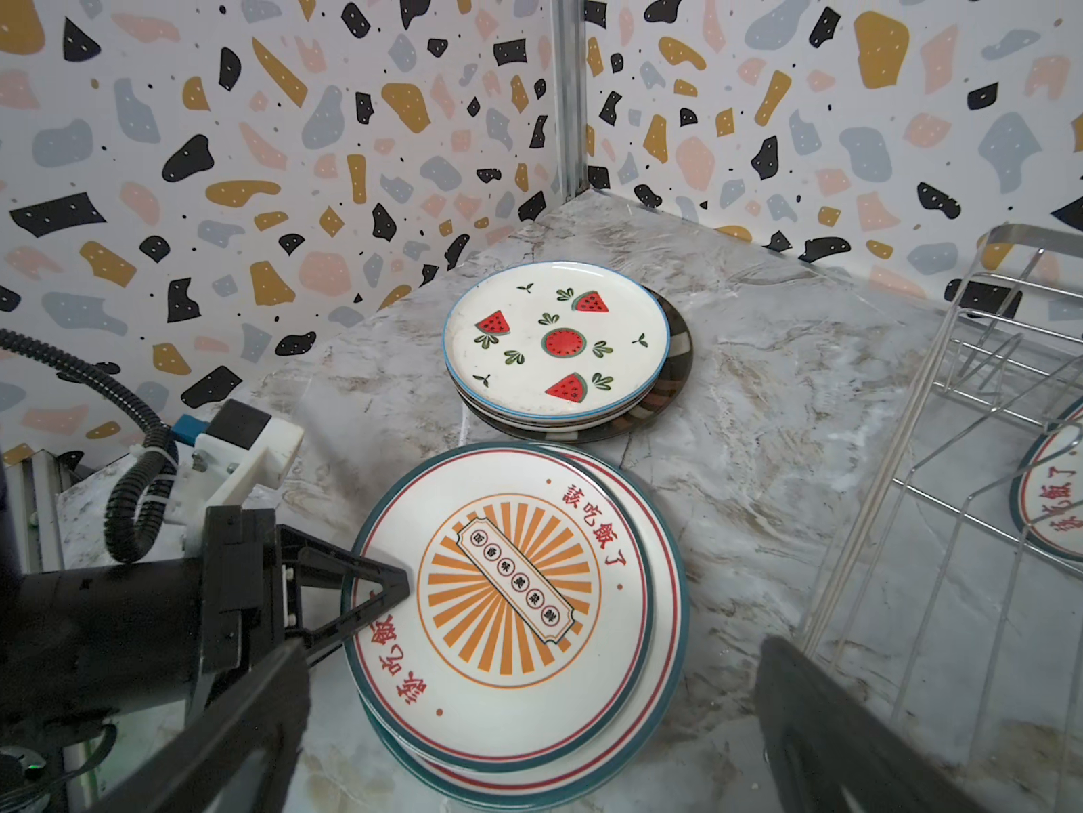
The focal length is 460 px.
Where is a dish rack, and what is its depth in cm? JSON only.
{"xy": [1020, 658], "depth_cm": 25.5}
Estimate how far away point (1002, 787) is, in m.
0.222
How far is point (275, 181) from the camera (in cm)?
47.8
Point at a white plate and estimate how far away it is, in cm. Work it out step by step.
Position in the image: (555, 331)
Opposite edges: (443, 341), (669, 341)
Size in the image = 669 - 443 = 226 px
Actual size: about 20.4 cm
Distance = focal length * actual size / size in the image = 460 * 20.4 / 226 = 41.5 cm
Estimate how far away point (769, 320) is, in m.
0.462
